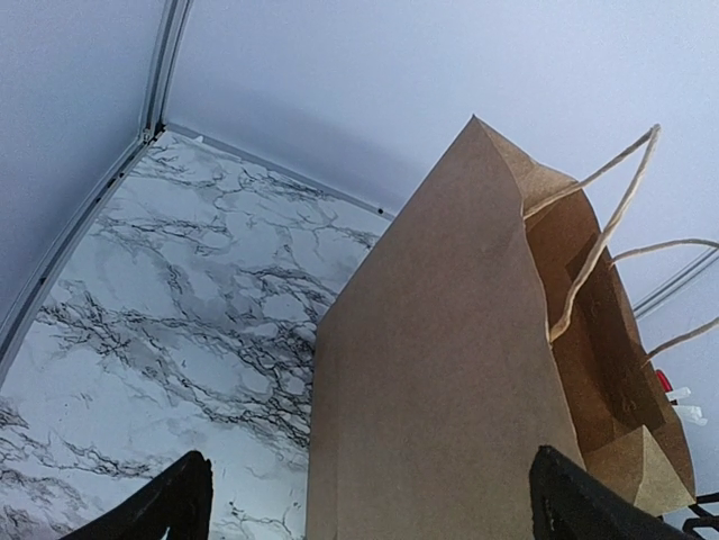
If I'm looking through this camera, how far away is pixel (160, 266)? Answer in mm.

It's 395mm away.

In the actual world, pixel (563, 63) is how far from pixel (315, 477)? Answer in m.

The distance is about 0.63m.

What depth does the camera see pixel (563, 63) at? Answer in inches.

I'd say 18in.

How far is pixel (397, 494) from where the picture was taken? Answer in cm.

I'd say 20cm.

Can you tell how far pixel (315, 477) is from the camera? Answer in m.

The depth is 0.33m.

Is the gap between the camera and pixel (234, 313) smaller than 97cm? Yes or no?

yes

